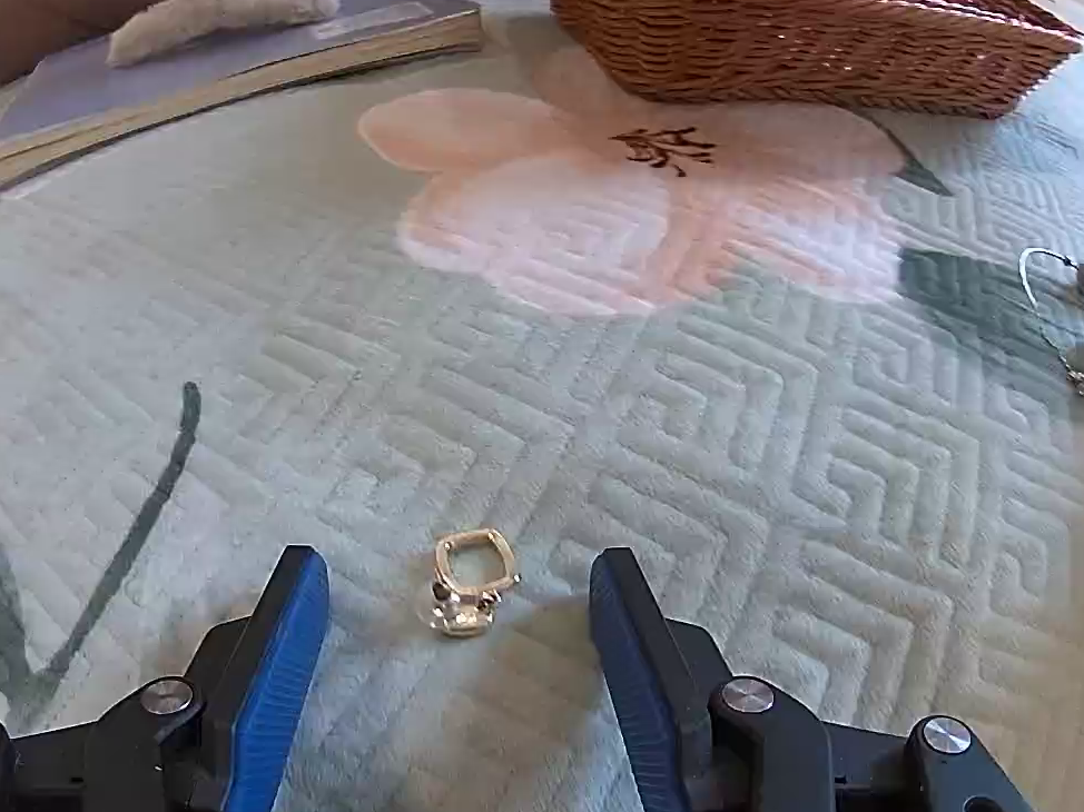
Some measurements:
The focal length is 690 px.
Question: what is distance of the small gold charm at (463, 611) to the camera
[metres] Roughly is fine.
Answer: About 0.12 metres.

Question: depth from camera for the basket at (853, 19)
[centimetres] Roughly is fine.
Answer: About 21 centimetres.

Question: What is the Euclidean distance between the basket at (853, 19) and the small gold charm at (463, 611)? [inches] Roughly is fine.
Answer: About 10 inches.

